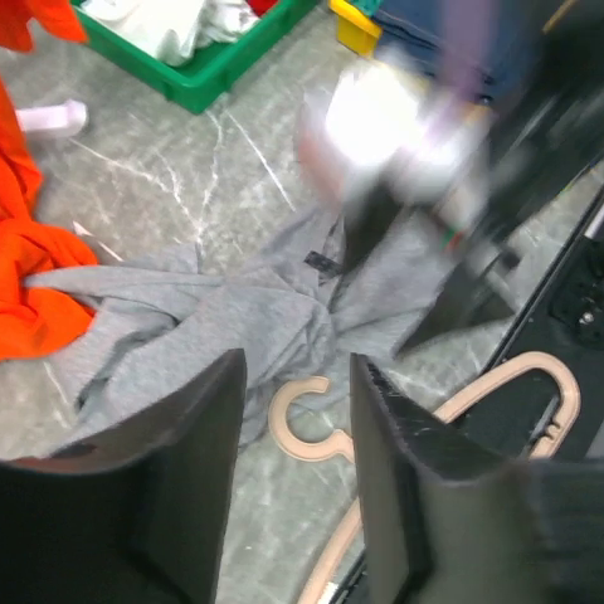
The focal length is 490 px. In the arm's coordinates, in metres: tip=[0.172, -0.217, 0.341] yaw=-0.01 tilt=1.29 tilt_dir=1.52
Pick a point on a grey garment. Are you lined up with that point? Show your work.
Grey garment: at (169, 317)
Spot straight below the gripper: (272, 466)
Error right in the image ~ -0.099 m
Error up in the image ~ 0.121 m
Image right, in the arm's axes = (cos(yaw), sin(yaw)) = (cos(-0.01), sin(-0.01)) = (1.000, -0.010)
Image up, in the arm's axes = (-sin(yaw), cos(yaw)) = (0.010, 1.000)
Move = error right * image right + error up * image up = -0.099 * (1.000, -0.010) + 0.121 * (0.010, 1.000) = (-0.098, 0.122) m
New position = tip + move = (0.172, -0.217) + (-0.098, 0.122) = (0.074, -0.095) m
Distance to move = sqrt((-0.098)**2 + 0.122**2) = 0.156 m
Lined up (within 0.02 m)? 0.156 >= 0.02, so no
